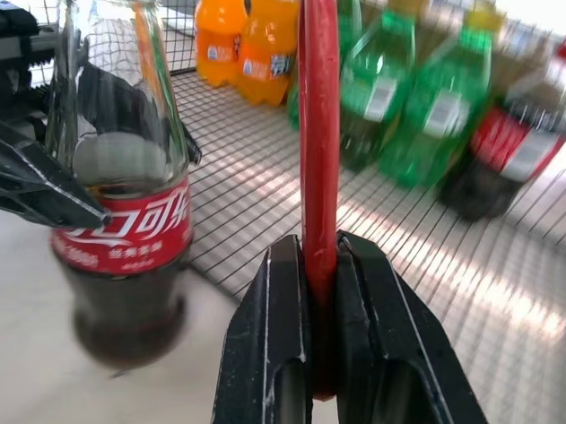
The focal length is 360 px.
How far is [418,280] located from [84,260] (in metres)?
0.223

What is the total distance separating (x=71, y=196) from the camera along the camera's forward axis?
0.357 ft

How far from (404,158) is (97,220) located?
29.8 centimetres

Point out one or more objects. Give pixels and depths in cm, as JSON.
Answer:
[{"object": "flat red handle", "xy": [318, 133], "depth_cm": 6.3}]

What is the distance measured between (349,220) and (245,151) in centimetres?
12.4

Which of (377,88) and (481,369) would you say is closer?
(481,369)

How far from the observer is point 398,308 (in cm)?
6.3

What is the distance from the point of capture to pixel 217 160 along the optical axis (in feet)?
1.077

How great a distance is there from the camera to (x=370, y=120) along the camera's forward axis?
0.317 m

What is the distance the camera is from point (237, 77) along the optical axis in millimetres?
408

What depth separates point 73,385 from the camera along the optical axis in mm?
170

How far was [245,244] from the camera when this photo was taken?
0.257 metres

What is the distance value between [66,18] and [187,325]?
158 mm

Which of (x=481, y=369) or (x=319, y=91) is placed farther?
(x=481, y=369)

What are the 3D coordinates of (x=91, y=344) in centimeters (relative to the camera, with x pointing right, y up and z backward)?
(-10.1, -7.0, -18.5)

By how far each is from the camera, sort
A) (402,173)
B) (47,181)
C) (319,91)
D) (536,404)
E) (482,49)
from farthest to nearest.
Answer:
(402,173) > (482,49) > (536,404) > (47,181) > (319,91)

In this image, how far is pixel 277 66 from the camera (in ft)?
1.234

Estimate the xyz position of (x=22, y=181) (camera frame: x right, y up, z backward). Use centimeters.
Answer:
(-7.9, 0.9, -10.6)
